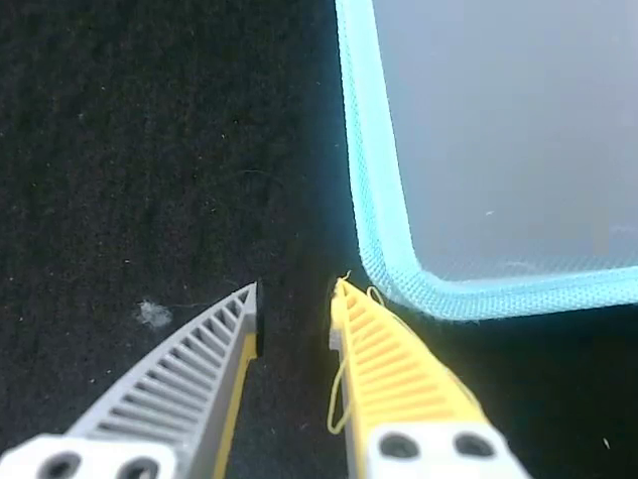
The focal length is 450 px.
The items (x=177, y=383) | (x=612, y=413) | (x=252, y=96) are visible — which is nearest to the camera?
(x=177, y=383)

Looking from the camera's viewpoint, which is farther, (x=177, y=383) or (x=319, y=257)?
(x=319, y=257)

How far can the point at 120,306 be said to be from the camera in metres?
0.192

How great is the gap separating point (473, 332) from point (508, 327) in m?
0.012

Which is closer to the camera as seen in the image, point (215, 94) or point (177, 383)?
point (177, 383)

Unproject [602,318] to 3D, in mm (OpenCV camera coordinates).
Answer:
(98, 27, 158)

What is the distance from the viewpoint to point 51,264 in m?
0.205

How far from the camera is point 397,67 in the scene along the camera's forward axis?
20.6 centimetres

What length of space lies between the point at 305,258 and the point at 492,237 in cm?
7.3

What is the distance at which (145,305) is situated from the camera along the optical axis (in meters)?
0.190

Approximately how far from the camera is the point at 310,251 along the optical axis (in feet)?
0.615

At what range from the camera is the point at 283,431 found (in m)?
0.165

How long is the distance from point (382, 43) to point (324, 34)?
0.031 m

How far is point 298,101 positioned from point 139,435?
0.167 meters

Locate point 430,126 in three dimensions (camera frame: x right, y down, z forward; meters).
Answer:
(0.047, -0.048, 0.193)

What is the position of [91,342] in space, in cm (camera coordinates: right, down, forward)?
(-9.4, 4.3, 18.9)

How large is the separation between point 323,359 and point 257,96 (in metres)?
0.127

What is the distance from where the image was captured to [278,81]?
0.220 m

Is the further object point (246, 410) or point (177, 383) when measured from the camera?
point (246, 410)

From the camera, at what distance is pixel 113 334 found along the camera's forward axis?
189mm

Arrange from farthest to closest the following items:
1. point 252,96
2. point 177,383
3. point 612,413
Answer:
point 252,96, point 612,413, point 177,383

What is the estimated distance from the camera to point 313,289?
0.597 ft

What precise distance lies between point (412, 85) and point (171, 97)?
11.6cm
